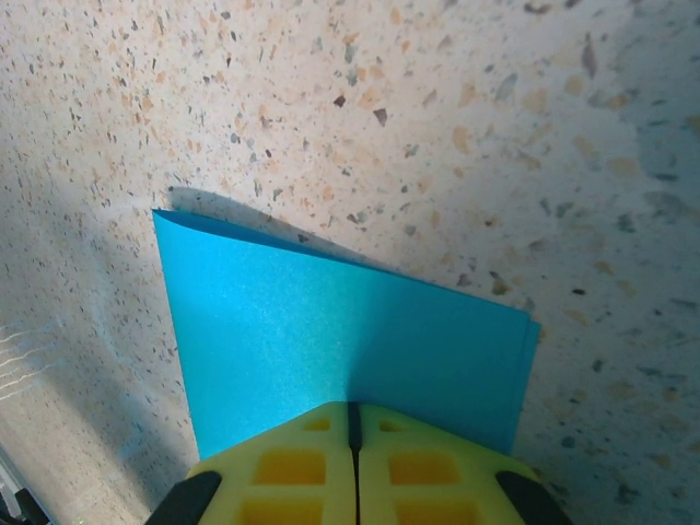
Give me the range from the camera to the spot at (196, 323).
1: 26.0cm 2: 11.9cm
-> 2: 11.9cm
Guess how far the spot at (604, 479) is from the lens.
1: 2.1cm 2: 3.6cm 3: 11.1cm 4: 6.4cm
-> 4: 6.4cm
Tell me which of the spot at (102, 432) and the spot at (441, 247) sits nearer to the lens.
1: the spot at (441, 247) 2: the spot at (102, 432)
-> 1: the spot at (441, 247)
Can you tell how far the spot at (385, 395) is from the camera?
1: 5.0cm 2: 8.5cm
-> 2: 8.5cm
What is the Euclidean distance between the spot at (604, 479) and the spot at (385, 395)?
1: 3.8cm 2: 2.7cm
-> 1: 3.8cm
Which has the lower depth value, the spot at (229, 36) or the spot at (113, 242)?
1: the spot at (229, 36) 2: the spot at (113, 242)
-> 1: the spot at (229, 36)
